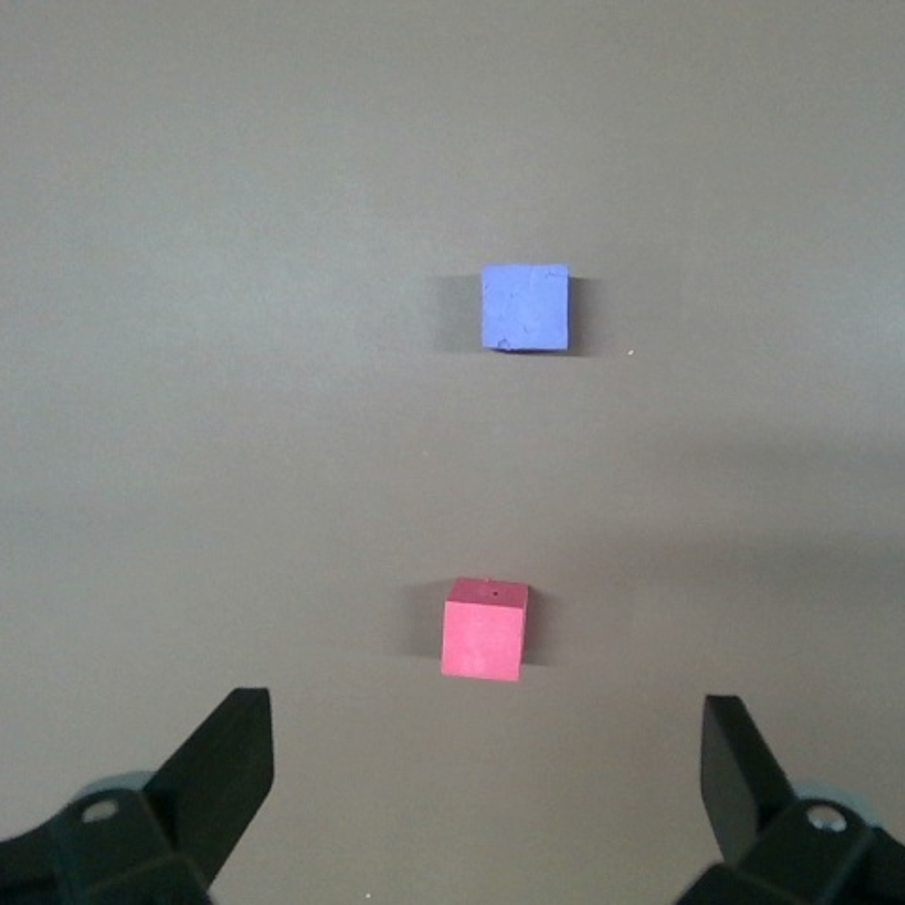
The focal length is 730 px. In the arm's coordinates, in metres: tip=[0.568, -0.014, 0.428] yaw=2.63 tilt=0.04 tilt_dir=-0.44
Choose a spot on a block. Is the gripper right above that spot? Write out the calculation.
Block: at (525, 296)
Where the gripper would land: (544, 488)
Gap right in the picture ≈ -0.009 m
Gap up in the picture ≈ 0.146 m
Picture right, in the arm's axes = (cos(yaw), sin(yaw)) = (cos(2.63), sin(2.63)) = (-0.872, 0.490)
Picture up, in the arm's axes = (-sin(yaw), cos(yaw)) = (-0.490, -0.872)
Move = gap right · picture right + gap up · picture up = -0.009 · (-0.872, 0.490) + 0.146 · (-0.490, -0.872) = (-0.064, -0.132) m
Target = tip + move = (0.568, -0.014) + (-0.064, -0.132) = (0.504, -0.146) m
Distance to move = √((-0.064)² + (-0.132)²) = 0.147 m
Lined up (within 0.02 m)? 0.147 ≥ 0.02, so no
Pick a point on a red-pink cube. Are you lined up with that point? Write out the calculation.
Red-pink cube: at (483, 611)
Where the gripper would land: (544, 488)
Gap right in the picture ≈ -0.046 m
Gap up in the picture ≈ -0.086 m
Picture right, in the arm's axes = (cos(yaw), sin(yaw)) = (cos(2.63), sin(2.63)) = (-0.872, 0.490)
Picture up, in the arm's axes = (-sin(yaw), cos(yaw)) = (-0.490, -0.872)
Move = gap right · picture right + gap up · picture up = -0.046 · (-0.872, 0.490) + (-0.086) · (-0.490, -0.872) = (0.082, 0.052) m
Target = tip + move = (0.568, -0.014) + (0.082, 0.052) = (0.650, 0.038) m
Distance to move = √(0.082² + 0.052²) = 0.097 m
Lined up (within 0.02 m)? 0.097 ≥ 0.02, so no
